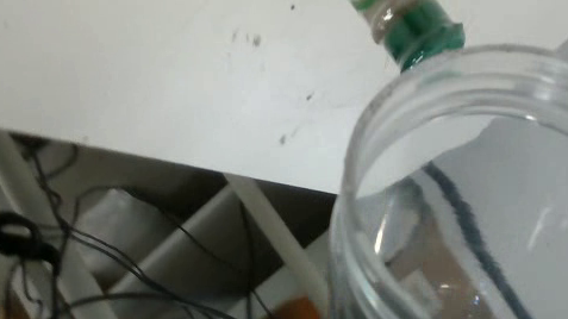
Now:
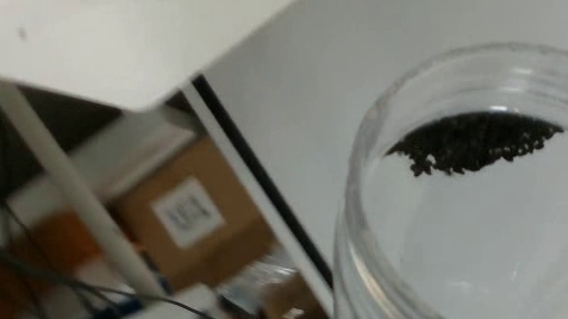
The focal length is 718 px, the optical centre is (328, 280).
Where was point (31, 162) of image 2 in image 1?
[273, 254]
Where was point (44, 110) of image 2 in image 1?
[284, 207]
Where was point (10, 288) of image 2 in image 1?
out of view
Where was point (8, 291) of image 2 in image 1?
out of view
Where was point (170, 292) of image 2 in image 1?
out of view
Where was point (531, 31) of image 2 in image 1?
out of view
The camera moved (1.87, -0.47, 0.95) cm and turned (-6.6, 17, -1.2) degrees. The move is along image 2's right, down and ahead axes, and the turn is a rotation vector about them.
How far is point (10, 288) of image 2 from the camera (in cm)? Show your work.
Match in image 1: out of view, so can't triangulate
Depth ≈ 123.6 cm
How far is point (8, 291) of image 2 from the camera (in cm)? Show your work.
Match in image 1: out of view, so can't triangulate
Depth ≈ 123.7 cm
